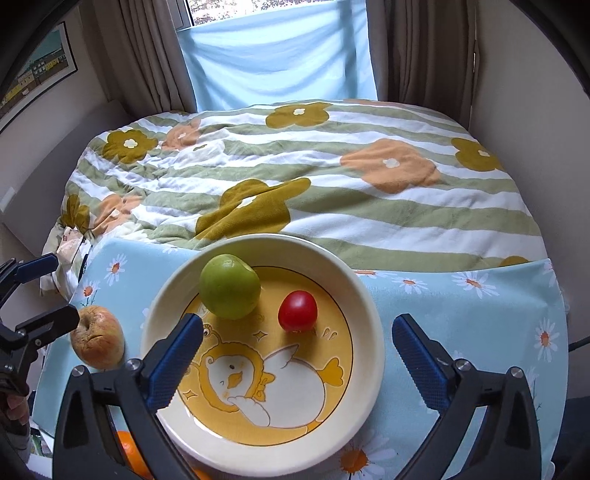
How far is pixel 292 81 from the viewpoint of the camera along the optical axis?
1.041 m

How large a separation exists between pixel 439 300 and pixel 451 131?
0.883 m

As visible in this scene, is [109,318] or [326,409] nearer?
[326,409]

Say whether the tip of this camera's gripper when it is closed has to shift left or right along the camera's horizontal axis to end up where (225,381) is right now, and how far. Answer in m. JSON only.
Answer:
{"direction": "left", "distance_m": 0.059}

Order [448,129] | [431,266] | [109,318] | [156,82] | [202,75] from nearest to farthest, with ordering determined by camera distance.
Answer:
1. [109,318]
2. [431,266]
3. [448,129]
4. [156,82]
5. [202,75]

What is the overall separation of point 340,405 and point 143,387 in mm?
132

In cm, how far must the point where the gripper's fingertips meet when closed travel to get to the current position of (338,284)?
6.0

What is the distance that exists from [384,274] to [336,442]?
0.165 m

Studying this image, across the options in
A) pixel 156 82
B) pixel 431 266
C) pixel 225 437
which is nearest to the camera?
pixel 225 437

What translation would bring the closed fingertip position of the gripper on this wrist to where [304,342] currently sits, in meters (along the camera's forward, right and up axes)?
(0.043, 0.006, -0.035)

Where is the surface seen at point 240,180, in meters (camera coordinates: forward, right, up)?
(0.629, -0.161, 0.212)

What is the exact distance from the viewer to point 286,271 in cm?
20.8

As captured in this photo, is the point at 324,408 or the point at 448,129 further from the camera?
the point at 448,129

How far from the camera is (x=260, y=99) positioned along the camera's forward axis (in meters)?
1.143

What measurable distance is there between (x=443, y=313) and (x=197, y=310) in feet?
0.761

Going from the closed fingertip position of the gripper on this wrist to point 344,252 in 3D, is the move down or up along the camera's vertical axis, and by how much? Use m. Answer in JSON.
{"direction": "up", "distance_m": 0.037}

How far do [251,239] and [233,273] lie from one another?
0.159ft

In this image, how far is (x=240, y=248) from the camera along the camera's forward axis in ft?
0.676

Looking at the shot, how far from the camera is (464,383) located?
0.051 m

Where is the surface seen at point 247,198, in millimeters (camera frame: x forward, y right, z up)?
(568, -124, 140)

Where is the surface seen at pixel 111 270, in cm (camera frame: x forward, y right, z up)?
(26.0, -28.1, -2.8)

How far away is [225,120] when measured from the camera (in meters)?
0.849

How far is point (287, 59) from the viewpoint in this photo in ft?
3.042

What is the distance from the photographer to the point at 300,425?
0.436ft

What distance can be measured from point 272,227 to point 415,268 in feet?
1.011

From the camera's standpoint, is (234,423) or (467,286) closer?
(234,423)

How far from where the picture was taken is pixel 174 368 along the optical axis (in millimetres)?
74
